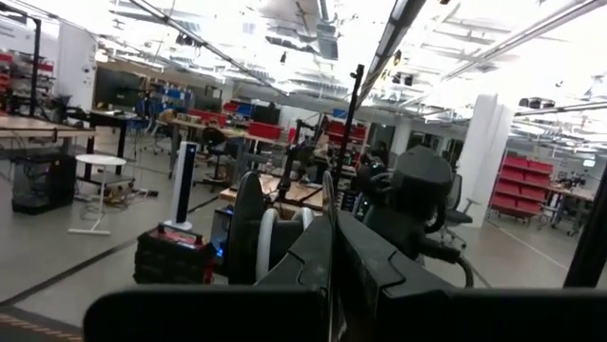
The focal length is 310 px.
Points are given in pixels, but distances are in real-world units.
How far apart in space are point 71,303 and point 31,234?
1.209 metres

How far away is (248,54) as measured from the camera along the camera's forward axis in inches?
218.52

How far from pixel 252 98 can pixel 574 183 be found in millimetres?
5677

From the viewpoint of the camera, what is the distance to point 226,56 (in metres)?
5.423

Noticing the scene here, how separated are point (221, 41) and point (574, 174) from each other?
249.82 inches

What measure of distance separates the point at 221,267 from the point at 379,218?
8.354 feet

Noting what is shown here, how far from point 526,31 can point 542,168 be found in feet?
9.470

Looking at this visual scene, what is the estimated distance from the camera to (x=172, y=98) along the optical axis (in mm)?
5450

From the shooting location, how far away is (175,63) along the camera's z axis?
5412 mm

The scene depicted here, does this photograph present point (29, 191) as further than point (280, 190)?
Yes

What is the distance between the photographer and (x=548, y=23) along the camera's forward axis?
3092 mm

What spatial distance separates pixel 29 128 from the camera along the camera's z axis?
2830 millimetres

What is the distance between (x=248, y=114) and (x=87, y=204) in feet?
9.390

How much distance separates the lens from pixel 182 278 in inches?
84.39

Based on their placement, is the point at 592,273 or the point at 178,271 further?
the point at 178,271

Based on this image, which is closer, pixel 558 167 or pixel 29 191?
pixel 29 191

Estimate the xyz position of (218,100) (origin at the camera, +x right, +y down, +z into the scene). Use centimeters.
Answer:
(-154.4, -127.5, 558.9)

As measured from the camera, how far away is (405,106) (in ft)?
17.558

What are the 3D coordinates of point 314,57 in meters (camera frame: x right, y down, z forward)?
(0.192, -1.991, 5.419)

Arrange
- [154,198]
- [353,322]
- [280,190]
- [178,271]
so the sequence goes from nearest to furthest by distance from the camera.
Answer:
[353,322] < [178,271] < [280,190] < [154,198]

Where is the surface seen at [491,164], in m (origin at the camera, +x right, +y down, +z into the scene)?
(2.994, -0.106, 4.851)

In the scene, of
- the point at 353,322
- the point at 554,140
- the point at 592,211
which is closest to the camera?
the point at 353,322

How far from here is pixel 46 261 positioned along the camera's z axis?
2351 mm
